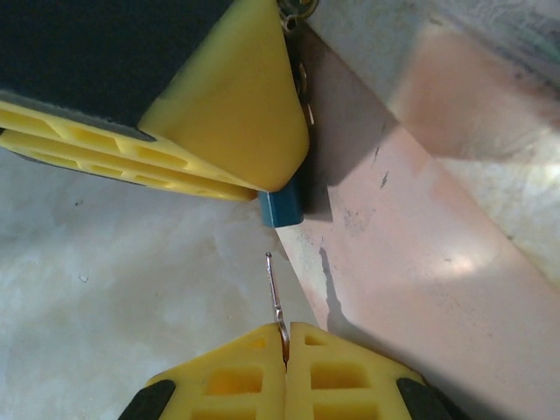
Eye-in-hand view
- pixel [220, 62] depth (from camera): 5.3 cm.
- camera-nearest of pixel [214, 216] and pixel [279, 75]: Pixel [279, 75].
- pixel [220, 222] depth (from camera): 20.0 cm.
